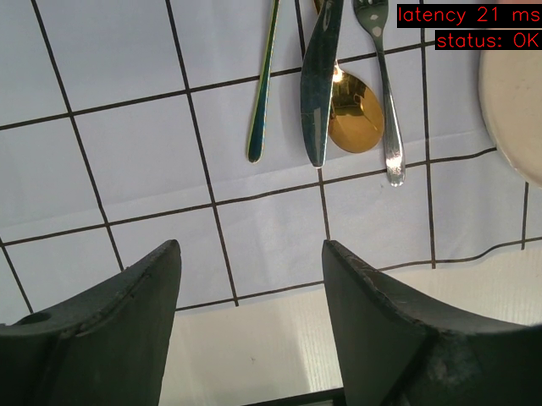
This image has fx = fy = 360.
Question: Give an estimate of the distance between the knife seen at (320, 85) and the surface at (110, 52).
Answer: 14.0 cm.

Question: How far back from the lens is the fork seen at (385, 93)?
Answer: 25.8 cm.

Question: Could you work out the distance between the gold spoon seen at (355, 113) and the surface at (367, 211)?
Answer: 8.0 cm.

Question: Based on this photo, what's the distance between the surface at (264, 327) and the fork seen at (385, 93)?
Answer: 21.0 cm.

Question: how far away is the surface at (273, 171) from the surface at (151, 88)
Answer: 10.3 cm.

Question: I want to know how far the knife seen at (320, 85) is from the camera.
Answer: 24.2 cm.

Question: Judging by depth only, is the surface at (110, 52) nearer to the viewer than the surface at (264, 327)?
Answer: Yes.

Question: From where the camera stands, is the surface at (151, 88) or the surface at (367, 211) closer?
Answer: The surface at (151, 88).

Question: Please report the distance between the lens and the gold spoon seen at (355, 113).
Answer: 24.5 cm.

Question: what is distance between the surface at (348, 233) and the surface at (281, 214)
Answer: 5.6 cm.

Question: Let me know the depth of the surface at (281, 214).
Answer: 28.0 cm.

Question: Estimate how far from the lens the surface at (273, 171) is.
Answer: 26.9 cm.

